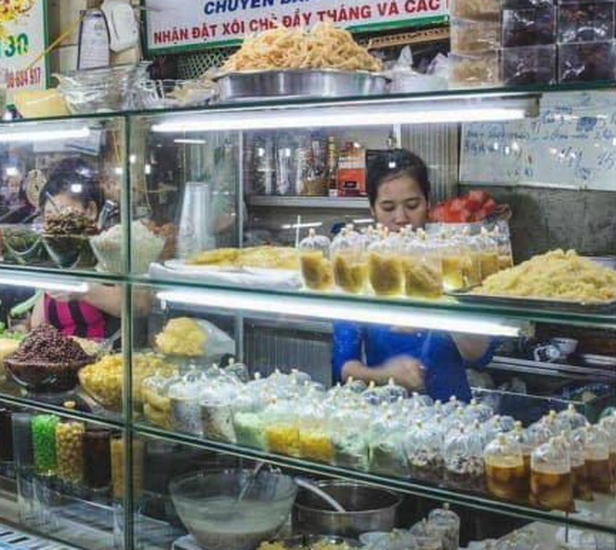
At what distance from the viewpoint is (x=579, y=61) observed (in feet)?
7.39

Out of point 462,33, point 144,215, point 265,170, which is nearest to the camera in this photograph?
point 462,33

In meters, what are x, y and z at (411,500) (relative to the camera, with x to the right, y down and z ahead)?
(0.29, 0.64, 2.91)

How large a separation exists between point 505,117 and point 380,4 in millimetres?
2731

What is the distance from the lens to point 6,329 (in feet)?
13.2

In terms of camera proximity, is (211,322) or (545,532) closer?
(545,532)

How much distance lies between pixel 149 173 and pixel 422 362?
103 centimetres

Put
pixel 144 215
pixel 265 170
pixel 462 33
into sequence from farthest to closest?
pixel 265 170 > pixel 144 215 > pixel 462 33

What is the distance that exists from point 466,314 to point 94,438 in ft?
4.64

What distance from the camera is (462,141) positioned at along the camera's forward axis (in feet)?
11.0

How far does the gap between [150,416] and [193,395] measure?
8.3 inches

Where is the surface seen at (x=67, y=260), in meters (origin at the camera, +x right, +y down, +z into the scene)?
(-0.81, -0.05, 3.37)

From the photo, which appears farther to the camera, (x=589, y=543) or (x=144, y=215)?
(x=144, y=215)

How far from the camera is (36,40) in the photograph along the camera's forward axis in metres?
6.66

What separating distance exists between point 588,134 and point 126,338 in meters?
1.49

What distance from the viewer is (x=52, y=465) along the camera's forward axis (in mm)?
3394

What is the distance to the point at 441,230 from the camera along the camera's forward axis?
2.62m

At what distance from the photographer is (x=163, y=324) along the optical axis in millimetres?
3152

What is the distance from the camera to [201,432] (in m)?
2.93

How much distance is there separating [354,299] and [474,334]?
1.06 ft

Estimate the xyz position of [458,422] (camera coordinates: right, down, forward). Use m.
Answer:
(0.37, 0.37, 2.53)

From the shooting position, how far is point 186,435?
2.97 m

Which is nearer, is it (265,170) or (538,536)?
(538,536)
